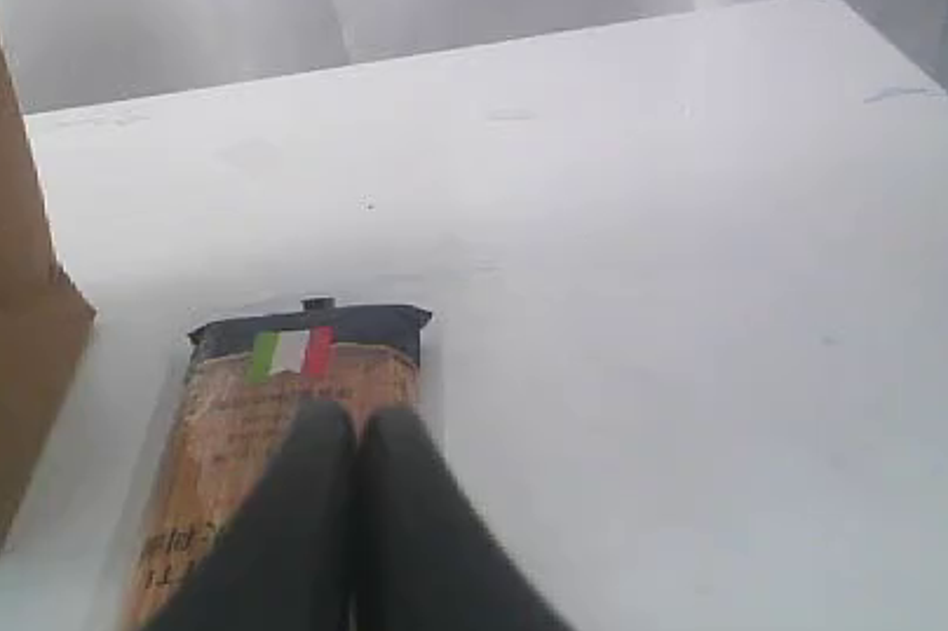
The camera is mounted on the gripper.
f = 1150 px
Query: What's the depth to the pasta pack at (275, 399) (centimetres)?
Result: 42 centimeters
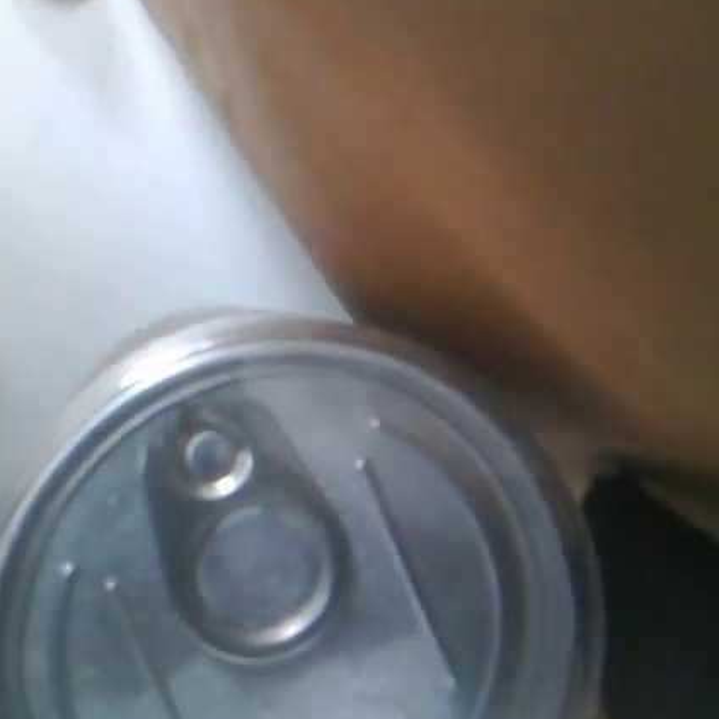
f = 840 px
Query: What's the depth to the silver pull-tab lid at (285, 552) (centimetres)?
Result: 9 centimeters
